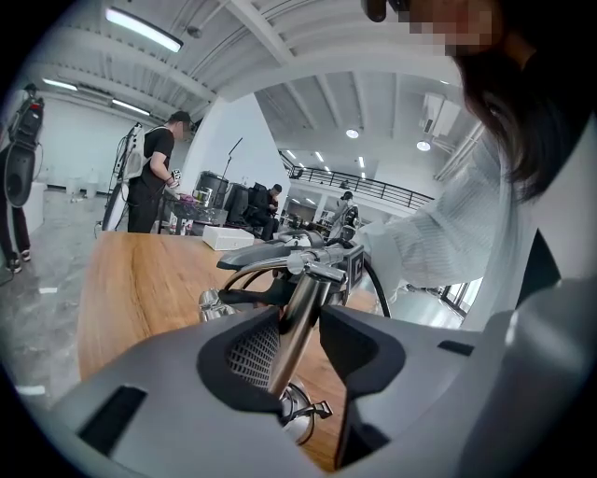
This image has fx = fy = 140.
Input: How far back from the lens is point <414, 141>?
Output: 4.75 m.
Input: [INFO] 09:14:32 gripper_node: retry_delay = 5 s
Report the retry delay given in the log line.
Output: 5 s
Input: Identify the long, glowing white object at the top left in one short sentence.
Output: It is a ceiling light.
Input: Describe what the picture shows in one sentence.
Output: A fisheye view from a grey gripper shows a metal device on a wooden table in a bright, white workshop, with a long-haired person close by on the right and several people in the background.
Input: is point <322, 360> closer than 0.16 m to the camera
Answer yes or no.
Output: No.
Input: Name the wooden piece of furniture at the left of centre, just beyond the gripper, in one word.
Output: Table
